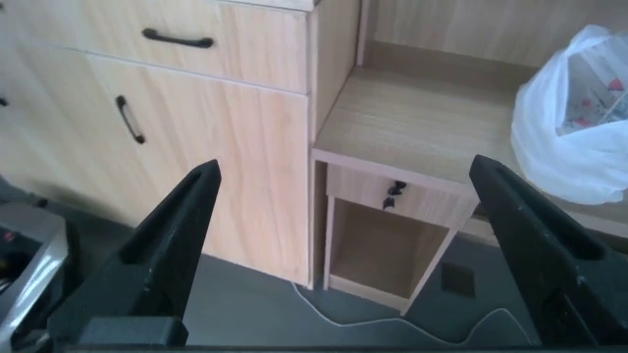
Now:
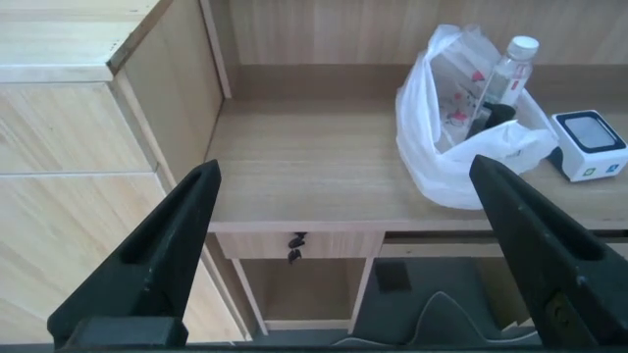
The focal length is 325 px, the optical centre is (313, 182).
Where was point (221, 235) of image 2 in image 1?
[332, 167]
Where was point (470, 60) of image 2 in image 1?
[611, 67]
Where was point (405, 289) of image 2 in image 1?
[468, 295]
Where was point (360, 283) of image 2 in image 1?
[433, 259]
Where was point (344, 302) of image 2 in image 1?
[406, 280]
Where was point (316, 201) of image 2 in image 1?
[422, 160]
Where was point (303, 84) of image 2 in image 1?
[428, 66]
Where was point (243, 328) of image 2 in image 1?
[310, 274]
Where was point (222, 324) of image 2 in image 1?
[296, 260]
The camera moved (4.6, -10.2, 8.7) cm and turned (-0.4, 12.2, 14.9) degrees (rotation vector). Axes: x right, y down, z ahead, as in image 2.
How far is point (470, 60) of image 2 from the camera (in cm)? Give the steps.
In image 1: (611, 67)
Lens distortion: small
Corrected for the turn = (611, 67) rotated by (0.4, -12.2, -14.9) degrees = (472, 26)
Disparity in y = 26 - 60 = -34 px
Pixels from centre = 26 - 182 = -156 px
Depth = (focal length * move down - pixels from centre * move ahead) / disparity = (325 * (-10.2) - (-156) * 8.7) / (-34) = (-3315 - (-1357.2)) / (-34) = -1957.8 / (-34) = 57.6 cm
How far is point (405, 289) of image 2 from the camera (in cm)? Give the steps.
In image 1: (468, 295)
Lens distortion: small
Corrected for the turn = (468, 295) rotated by (0.4, -12.2, -14.9) degrees = (411, 252)
Disparity in y = 252 - 289 = -37 px
Pixels from centre = 252 - 182 = 70 px
Depth = (focal length * move down - pixels from centre * move ahead) / disparity = (325 * (-10.2) - 70 * 8.7) / (-37) = (-3315 - 609) / (-37) = -3924 / (-37) = 106.1 cm
